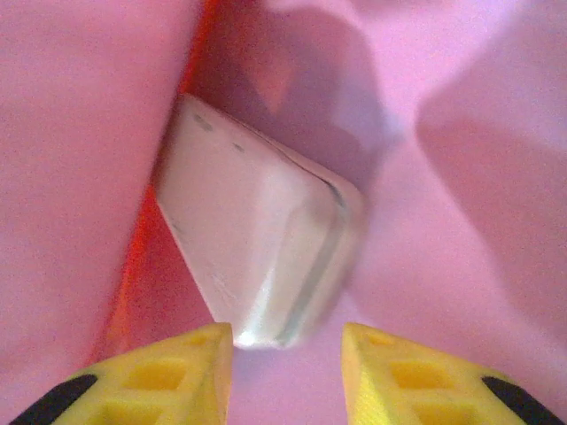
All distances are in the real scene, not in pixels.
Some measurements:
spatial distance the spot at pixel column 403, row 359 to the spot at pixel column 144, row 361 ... 5.3 cm
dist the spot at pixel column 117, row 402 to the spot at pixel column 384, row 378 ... 4.7 cm
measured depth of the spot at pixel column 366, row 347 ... 7.5 cm
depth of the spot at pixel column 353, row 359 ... 7.8 cm
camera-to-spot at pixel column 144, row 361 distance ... 7.1 cm
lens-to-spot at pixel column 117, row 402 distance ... 5.8 cm
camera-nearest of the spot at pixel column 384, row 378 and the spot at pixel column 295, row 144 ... The spot at pixel column 384, row 378
